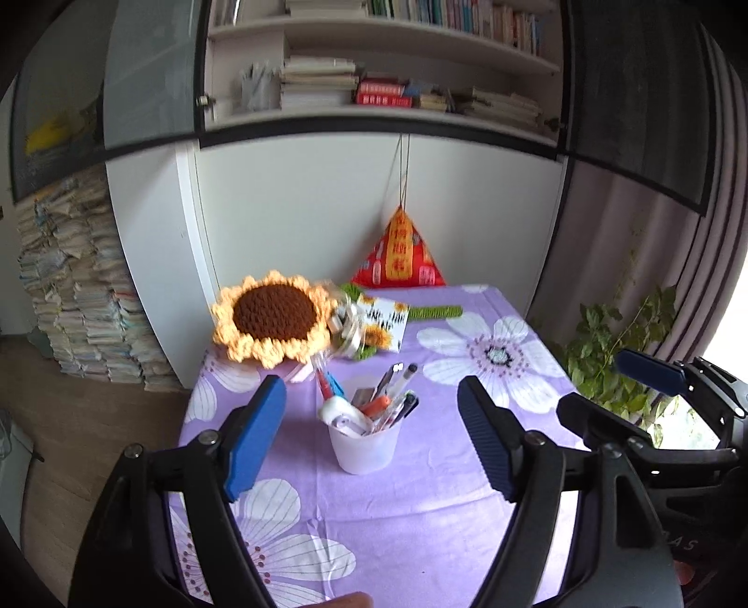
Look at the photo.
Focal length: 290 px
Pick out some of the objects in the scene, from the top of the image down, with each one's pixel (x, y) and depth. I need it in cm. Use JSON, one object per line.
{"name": "paper stack", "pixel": [306, 82], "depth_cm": 52.6}
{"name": "red book", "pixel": [365, 86], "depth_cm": 53.0}
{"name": "red book", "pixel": [362, 98], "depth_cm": 54.7}
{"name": "paper stack", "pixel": [514, 110], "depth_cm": 68.6}
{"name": "red triangular hanging pouch", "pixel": [401, 258], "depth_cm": 63.4}
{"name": "crochet sunflower", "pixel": [273, 318], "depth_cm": 39.5}
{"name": "sunflower card", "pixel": [386, 320], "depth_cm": 47.0}
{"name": "pen", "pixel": [393, 389], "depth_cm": 25.3}
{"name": "pen", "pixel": [327, 392], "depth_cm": 24.7}
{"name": "white plastic cup", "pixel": [374, 452], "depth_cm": 25.5}

